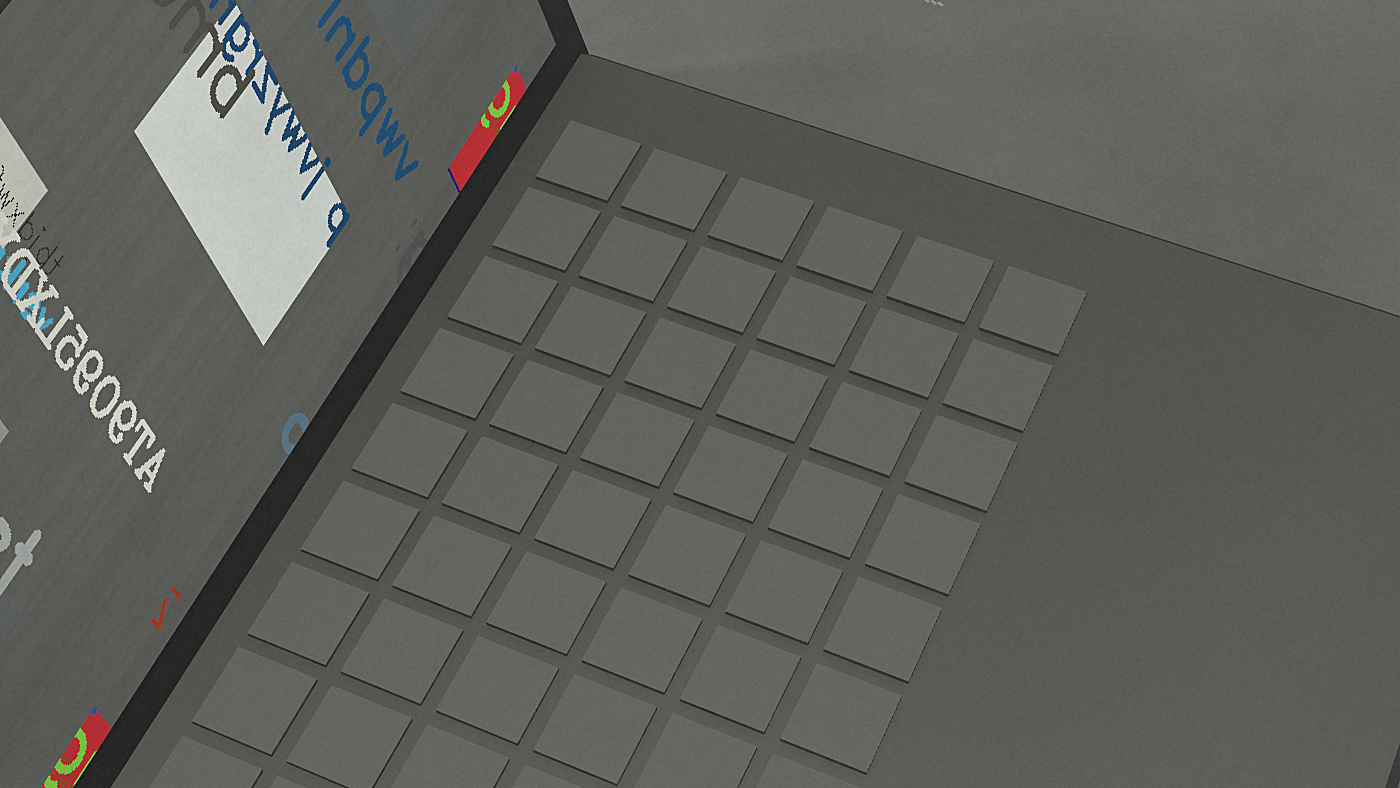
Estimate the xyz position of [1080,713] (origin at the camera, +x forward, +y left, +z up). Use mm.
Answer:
(427, -66, -55)

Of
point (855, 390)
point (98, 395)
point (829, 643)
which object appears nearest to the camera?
point (98, 395)

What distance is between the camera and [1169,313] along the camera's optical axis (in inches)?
18.70

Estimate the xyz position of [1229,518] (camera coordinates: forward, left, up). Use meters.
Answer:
(0.449, -0.096, -0.023)

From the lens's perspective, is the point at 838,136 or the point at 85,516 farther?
the point at 838,136

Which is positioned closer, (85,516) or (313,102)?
(85,516)

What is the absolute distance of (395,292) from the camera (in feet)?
1.555

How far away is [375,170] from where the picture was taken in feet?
1.511

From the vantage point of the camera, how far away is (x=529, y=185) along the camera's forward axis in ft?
1.634

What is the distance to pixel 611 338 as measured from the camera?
47.5cm

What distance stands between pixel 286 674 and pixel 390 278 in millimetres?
81

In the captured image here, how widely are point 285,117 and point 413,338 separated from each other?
60 mm

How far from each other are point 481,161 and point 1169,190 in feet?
0.460

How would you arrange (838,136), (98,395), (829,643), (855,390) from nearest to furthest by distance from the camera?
(98,395) < (829,643) < (855,390) < (838,136)

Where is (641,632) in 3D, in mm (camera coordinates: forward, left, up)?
(438, 10, -42)

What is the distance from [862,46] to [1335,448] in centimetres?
14.0

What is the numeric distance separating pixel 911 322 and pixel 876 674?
0.249ft

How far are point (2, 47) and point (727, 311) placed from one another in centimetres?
15.6

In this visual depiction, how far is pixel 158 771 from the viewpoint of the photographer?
0.427m

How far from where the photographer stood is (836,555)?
44.7 cm

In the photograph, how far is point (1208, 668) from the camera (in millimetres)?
432

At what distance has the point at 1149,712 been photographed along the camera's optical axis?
0.427m
